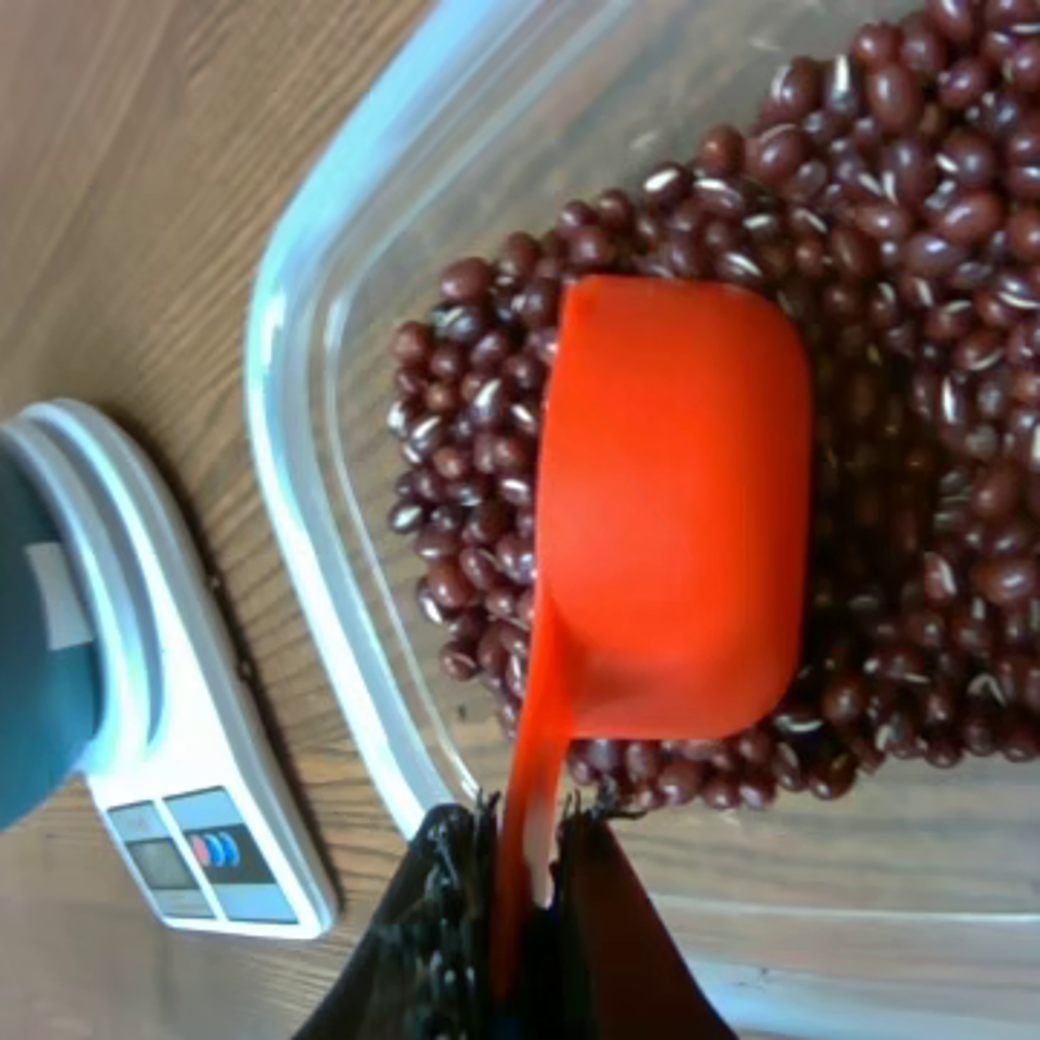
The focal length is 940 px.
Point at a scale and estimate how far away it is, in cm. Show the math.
Pixel: (192, 795)
Opposite edges: (34, 405), (249, 935)
Apparent size = √((249 - 34)² + (935 - 405)²) = 572 px
Actual size ≈ 21.6 cm
Depth = focal length · actual size / apparent size = 940 · 21.6 / 572 = 35.5 cm
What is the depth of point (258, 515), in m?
0.301
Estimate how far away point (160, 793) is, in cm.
36.0
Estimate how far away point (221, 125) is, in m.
0.264
